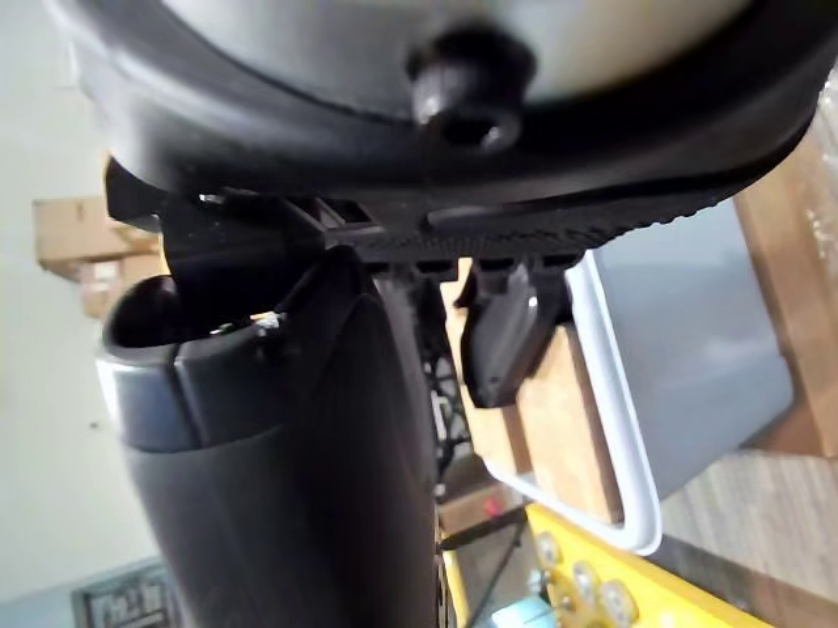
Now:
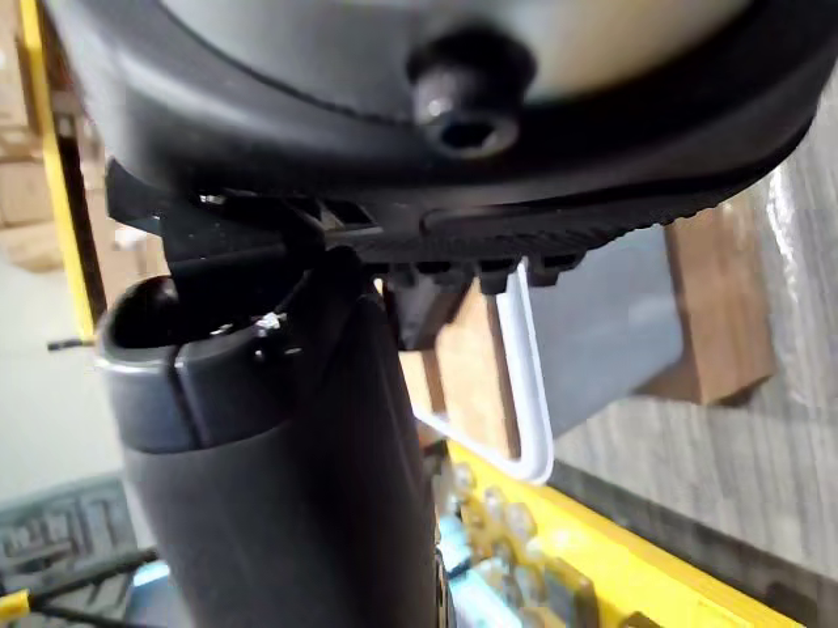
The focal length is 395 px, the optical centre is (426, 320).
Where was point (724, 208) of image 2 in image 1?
[815, 240]
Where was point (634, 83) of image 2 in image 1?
on the gripper
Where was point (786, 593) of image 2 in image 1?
out of view
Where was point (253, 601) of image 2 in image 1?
moved
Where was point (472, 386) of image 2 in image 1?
[559, 443]
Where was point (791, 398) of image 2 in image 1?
out of view
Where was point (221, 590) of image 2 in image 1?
on the gripper
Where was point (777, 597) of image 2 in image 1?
out of view
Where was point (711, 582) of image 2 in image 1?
out of view
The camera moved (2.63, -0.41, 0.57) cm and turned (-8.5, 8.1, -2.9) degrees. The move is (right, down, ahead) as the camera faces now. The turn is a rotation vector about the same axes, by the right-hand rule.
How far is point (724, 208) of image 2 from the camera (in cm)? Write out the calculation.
In image 1: (815, 240)
Lens distortion: small
Corrected for the turn = (815, 240) rotated by (8.5, -8.1, 2.9) degrees = (733, 207)
Shift in x = 733 − 724 = 9 px, too small to triangulate
Depth by eye ≈ 63.5 cm
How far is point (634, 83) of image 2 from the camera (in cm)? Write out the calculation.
In image 1: it moves with the camera, so can't triangulate
Depth by eye ≈ 5.2 cm
